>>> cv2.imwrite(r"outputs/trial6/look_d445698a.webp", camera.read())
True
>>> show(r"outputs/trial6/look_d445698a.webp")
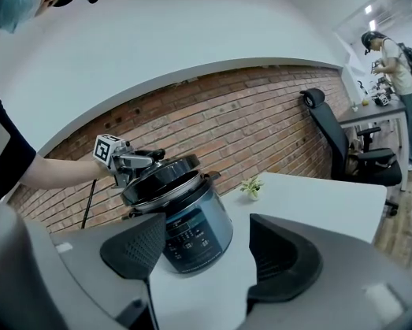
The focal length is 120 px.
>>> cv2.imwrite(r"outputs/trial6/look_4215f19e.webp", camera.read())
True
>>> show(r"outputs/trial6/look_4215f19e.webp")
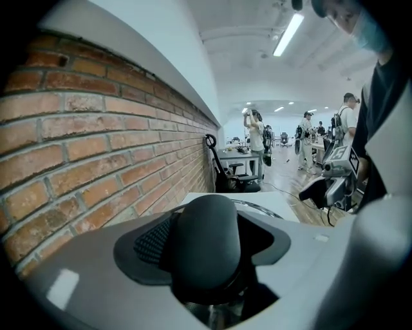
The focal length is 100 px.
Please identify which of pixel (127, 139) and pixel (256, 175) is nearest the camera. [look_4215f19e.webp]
Pixel (127, 139).
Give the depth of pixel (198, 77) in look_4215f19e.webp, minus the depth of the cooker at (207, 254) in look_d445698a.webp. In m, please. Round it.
0.39 m.
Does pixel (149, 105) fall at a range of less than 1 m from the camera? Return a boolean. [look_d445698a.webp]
True
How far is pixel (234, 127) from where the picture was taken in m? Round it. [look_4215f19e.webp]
About 4.55 m.
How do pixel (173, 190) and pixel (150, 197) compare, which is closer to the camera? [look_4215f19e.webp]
Pixel (150, 197).
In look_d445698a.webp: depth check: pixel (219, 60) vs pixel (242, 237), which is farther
Pixel (219, 60).
